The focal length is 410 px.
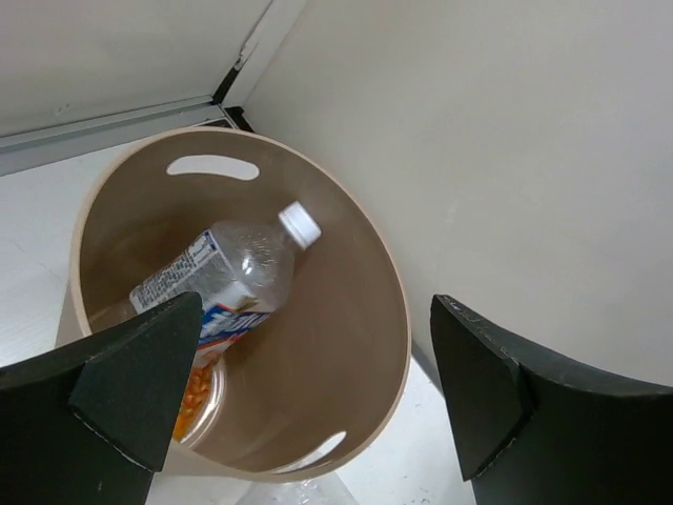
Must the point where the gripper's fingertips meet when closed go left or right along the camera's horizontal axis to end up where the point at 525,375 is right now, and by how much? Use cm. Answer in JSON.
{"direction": "right", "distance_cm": 4.3}

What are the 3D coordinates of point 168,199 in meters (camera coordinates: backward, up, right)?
(-0.269, 0.037, -0.104)

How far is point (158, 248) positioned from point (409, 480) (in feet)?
1.370

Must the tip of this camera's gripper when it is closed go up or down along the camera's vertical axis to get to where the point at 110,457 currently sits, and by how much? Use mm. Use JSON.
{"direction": "down", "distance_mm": 28}

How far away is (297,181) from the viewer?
0.282 m

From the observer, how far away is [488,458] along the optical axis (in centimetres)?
9.4

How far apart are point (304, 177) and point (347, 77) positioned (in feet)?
1.124

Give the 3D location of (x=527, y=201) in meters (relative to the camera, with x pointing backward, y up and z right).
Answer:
(-0.501, 0.067, 0.243)

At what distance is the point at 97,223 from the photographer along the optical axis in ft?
0.683

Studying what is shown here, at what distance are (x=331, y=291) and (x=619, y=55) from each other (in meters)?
0.368

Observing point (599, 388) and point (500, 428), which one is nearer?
point (599, 388)

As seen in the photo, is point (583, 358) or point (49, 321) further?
point (583, 358)

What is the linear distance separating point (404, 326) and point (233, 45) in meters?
0.467

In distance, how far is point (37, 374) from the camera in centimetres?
7.5

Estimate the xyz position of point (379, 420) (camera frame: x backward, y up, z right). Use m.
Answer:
(-0.224, -0.089, 0.027)

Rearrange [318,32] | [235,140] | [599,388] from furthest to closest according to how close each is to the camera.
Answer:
[318,32] > [235,140] > [599,388]

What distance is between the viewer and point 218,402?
0.381 m

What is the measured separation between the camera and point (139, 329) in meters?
0.105

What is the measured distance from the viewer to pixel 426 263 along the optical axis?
2.021 ft

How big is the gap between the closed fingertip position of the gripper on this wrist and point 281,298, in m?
0.141

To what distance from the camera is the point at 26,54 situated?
13.92 inches

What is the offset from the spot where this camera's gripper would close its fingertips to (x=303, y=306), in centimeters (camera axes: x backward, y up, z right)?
(-18.3, -2.3, -1.5)

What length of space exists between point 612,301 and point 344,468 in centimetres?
37.7

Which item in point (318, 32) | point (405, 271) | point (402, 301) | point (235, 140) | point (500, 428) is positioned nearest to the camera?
point (500, 428)

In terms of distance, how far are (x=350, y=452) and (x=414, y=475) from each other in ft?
1.238

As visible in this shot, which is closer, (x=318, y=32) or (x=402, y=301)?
(x=402, y=301)

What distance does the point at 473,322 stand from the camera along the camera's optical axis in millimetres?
111
